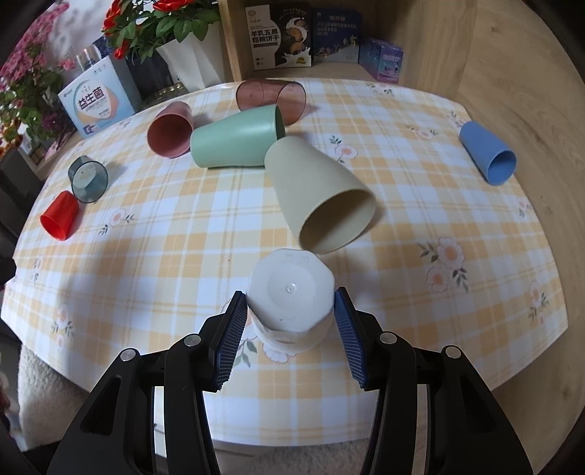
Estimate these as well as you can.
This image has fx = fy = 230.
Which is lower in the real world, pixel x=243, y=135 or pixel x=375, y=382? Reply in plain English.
It's pixel x=243, y=135.
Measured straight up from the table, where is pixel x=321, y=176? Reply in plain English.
Its height is 6.6 centimeters.
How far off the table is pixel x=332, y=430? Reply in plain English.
Its height is 0.0 centimeters.
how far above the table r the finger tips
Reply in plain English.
The tips are 5.3 centimeters up.
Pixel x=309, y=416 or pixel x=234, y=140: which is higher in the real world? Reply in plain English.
It's pixel x=234, y=140.
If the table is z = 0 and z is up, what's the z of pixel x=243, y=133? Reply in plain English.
Its height is 5.6 centimeters.
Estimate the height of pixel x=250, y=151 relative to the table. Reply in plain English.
Its height is 3.7 centimeters.
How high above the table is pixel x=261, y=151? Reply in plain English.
Its height is 3.7 centimeters.
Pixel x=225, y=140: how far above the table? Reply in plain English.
It's 4.9 centimeters up.
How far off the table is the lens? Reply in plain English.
The camera is at 18.3 centimeters.
